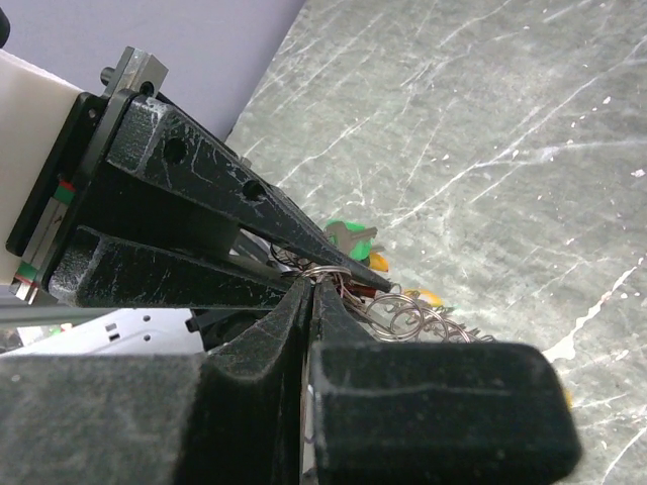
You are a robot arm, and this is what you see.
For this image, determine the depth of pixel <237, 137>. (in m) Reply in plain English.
Pixel <237, 137> is at a depth of 0.597 m.
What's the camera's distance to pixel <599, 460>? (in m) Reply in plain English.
Along the camera's viewing axis, pixel <599, 460> is 0.318 m out.
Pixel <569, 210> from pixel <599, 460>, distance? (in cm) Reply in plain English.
The 3D distance between pixel <569, 210> and pixel <599, 460> comes to 20.7 cm.
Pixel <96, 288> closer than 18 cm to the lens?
yes
